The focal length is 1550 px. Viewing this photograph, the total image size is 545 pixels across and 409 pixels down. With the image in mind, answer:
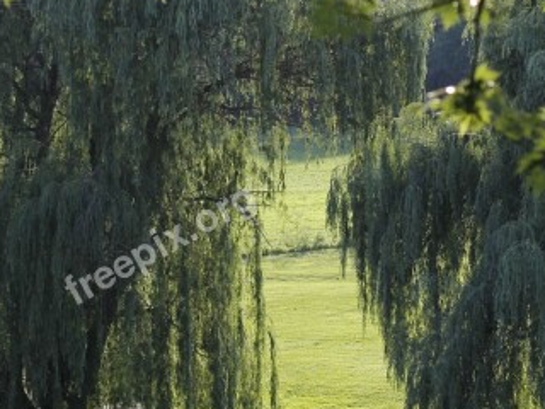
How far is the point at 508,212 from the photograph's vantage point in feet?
68.6

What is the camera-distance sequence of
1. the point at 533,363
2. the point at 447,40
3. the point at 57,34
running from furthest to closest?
the point at 447,40 → the point at 57,34 → the point at 533,363

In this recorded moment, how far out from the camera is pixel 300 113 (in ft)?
94.5

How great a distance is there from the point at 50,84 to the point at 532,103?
11908 millimetres

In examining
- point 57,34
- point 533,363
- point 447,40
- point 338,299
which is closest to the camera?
point 533,363

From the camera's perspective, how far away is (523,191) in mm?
20563

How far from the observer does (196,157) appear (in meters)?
28.8

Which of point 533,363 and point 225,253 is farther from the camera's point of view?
point 225,253

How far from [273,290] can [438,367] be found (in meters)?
35.5

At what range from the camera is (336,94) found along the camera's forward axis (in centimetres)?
2777

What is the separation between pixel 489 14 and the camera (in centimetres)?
753

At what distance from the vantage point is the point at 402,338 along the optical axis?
71.8 ft

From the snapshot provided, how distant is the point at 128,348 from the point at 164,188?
119 inches

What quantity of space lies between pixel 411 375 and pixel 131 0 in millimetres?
9300

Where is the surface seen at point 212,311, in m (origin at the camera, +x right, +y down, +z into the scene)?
(-1.12, 1.97, 28.65)

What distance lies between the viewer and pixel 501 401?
65.4 ft

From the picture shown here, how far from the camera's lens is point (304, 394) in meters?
40.5

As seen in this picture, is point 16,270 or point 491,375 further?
point 16,270

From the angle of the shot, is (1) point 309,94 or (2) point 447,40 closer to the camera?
(1) point 309,94

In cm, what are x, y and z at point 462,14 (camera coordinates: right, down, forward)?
(88, -88, 732)

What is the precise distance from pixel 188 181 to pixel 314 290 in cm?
2693

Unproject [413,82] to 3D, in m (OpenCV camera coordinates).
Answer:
(2.51, -2.17, 28.13)

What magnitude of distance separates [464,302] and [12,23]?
12.5 meters
